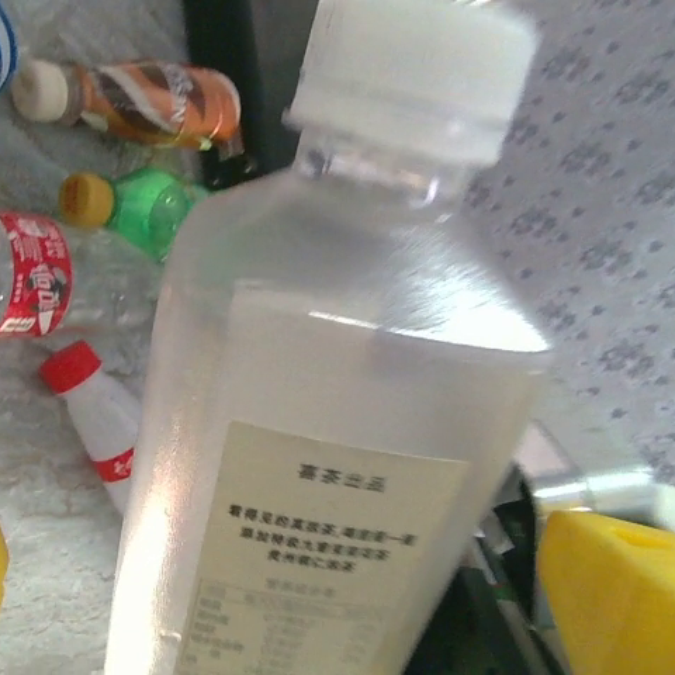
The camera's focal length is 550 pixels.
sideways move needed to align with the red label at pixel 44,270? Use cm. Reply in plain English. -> I need to move sideways to line up with the red label at pixel 44,270, and the move is 10.2 cm to the left.
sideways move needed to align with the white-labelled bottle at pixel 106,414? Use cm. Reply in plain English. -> I need to move sideways to line up with the white-labelled bottle at pixel 106,414, and the move is 9.2 cm to the left.
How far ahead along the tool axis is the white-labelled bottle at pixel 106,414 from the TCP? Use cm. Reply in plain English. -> The gripper's remaining advance to be level with the white-labelled bottle at pixel 106,414 is 19.5 cm.
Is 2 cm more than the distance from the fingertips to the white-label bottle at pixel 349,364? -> no
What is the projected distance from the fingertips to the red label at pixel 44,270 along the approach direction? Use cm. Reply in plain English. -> The red label at pixel 44,270 lies ahead of the gripper tips, along the gripper axis, by 16.9 cm.
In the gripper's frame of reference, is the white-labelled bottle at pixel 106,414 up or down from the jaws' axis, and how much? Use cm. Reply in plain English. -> The up/down offset of the white-labelled bottle at pixel 106,414 from the tool axis, in the gripper frame, is 10.3 cm down.
